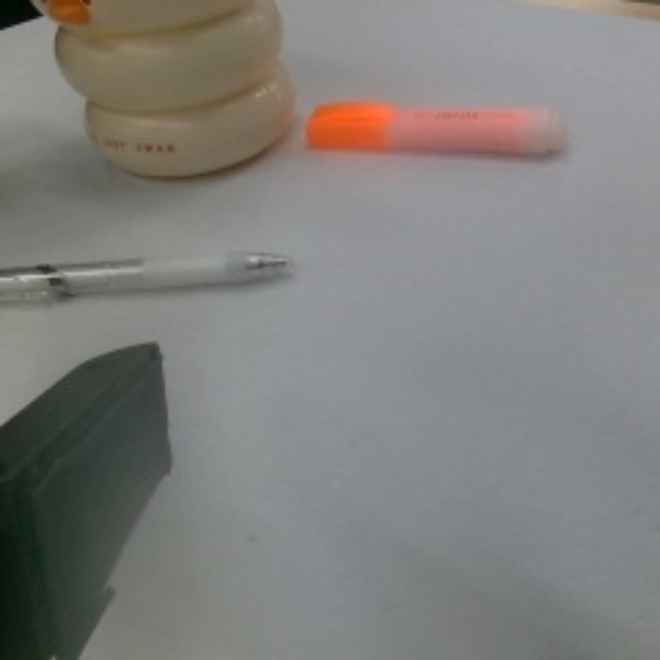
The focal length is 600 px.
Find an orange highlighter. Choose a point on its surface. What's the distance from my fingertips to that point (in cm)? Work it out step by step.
Where the fingertips would meet: at (420, 364), depth ≈ 11.2 cm
Orange highlighter: at (350, 125), depth ≈ 28.1 cm
Forward = object depth − fingertip depth = 28.1 − 11.2 = 16.9 cm
Right of the fingertips ≈ -1.9 cm
Down from the fingertips ≈ -10.3 cm
Total distance = √(forward² + right² + down²) = √(16.9² + (-1.9)² + (-10.3)²) = 19.9 cm
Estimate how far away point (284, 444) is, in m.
0.167
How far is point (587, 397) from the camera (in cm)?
17.0
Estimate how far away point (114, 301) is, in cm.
22.0
